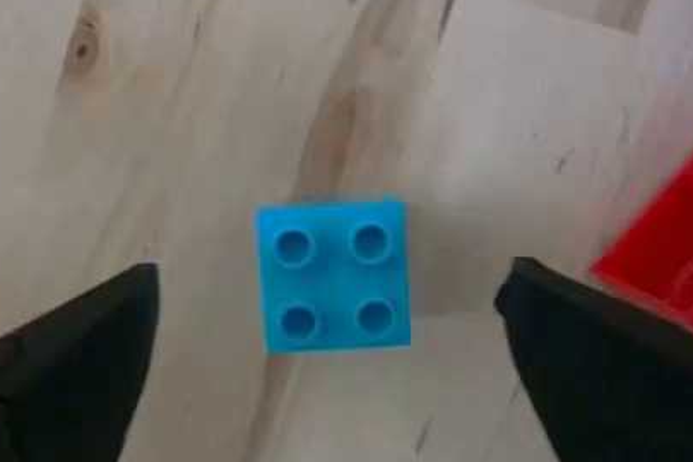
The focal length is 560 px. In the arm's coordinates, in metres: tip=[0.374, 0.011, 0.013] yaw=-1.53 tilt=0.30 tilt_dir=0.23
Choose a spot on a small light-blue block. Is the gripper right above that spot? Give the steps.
Small light-blue block: at (332, 272)
Going straight down, the gripper lands at: (328, 273)
Gap right in the image ≈ 0.001 m
Gap up in the image ≈ 0.001 m
Image right, in the arm's axes = (cos(yaw), sin(yaw)) = (cos(-1.53), sin(-1.53)) = (0.041, -0.999)
Image up, in the arm's axes = (-sin(yaw), cos(yaw)) = (0.999, 0.041)
Move = gap right × image right + gap up × image up = 0.001 × (0.041, -0.999) + 0.001 × (0.999, 0.041) = (0.001, -0.001) m
New position = tip + move = (0.374, 0.011) + (0.001, -0.001) = (0.375, 0.010) m
Distance to move = √(0.001² + (-0.001)²) = 0.001 m
Lined up (within 0.02 m)? 0.001 < 0.02, so yes
